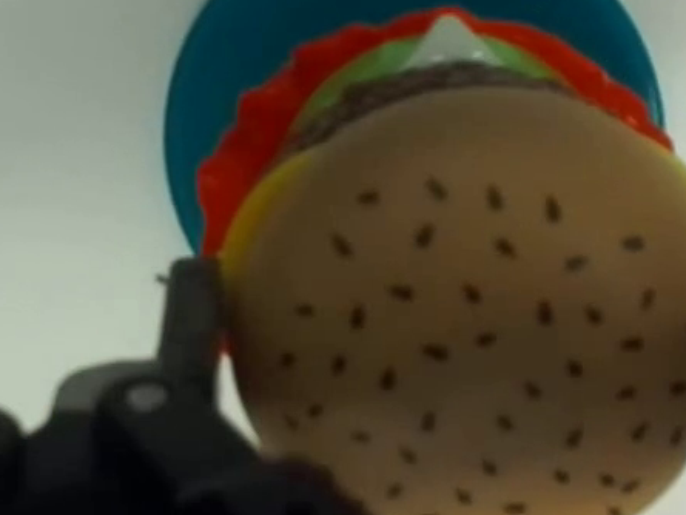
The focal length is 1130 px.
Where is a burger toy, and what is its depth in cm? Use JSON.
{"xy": [446, 208], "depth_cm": 13.6}
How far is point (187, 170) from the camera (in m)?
0.234
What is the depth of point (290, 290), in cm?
14.2
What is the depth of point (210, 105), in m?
0.230
